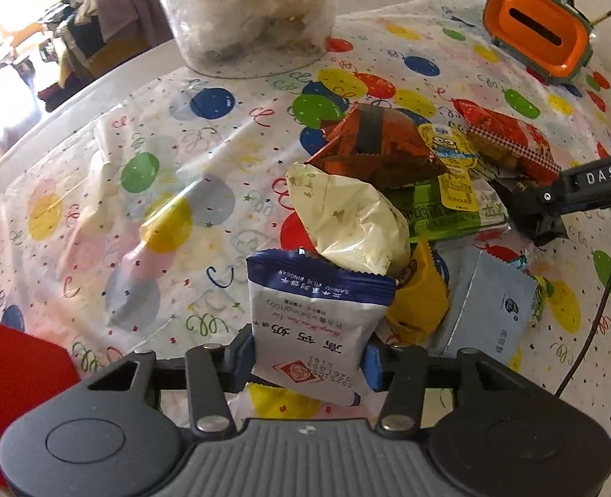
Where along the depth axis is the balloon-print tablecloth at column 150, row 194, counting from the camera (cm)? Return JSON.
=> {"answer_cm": 22.3}
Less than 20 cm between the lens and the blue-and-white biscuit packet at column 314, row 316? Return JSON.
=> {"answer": true}
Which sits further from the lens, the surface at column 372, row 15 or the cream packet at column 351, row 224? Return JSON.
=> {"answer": "surface at column 372, row 15"}
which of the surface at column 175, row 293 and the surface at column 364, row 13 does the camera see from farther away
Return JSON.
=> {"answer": "surface at column 364, row 13"}
